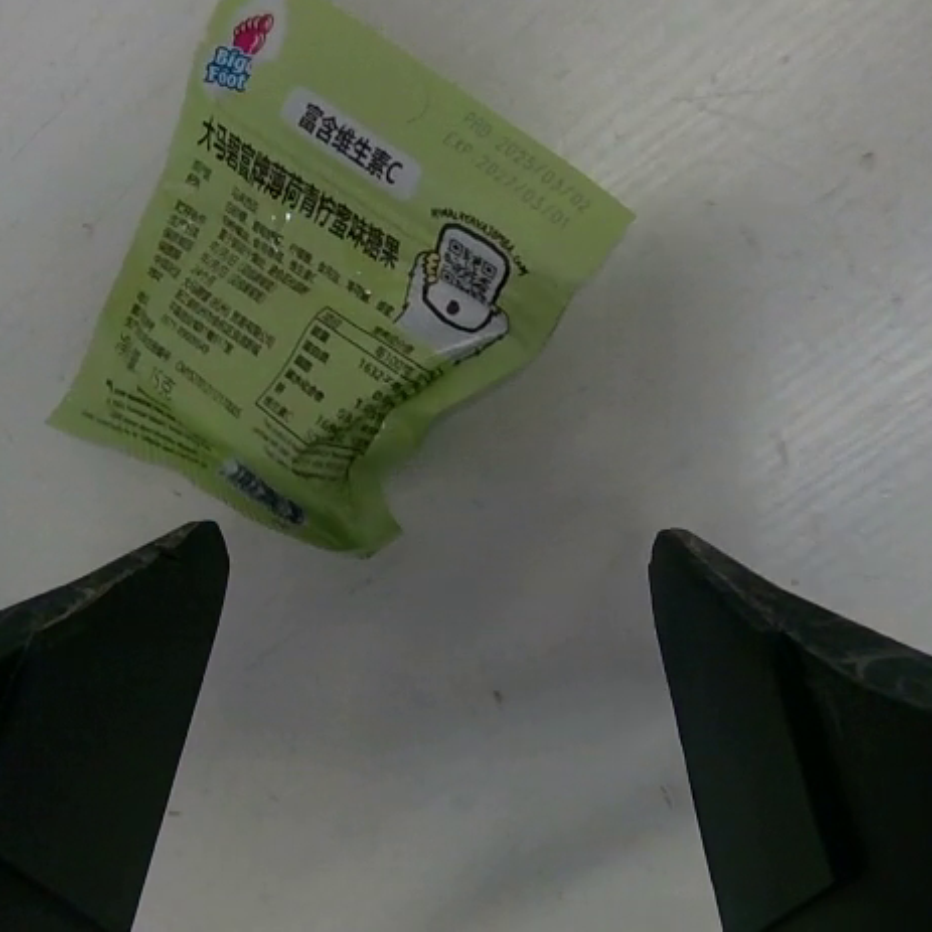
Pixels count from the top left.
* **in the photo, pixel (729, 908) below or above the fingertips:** below
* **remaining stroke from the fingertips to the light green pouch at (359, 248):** 46 mm
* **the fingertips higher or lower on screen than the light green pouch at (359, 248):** lower
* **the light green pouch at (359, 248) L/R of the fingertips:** left
